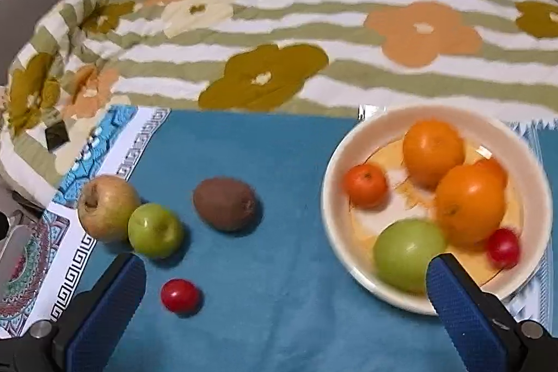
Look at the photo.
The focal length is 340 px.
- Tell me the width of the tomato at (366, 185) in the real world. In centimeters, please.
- 3.6 centimeters.
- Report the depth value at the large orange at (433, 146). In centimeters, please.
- 25.7 centimeters.
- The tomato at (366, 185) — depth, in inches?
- 10.5 inches.
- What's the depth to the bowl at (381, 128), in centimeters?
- 31.0 centimeters.
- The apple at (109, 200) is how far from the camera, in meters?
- 0.292 meters.
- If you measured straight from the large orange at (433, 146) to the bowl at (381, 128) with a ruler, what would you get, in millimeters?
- 64 millimeters.
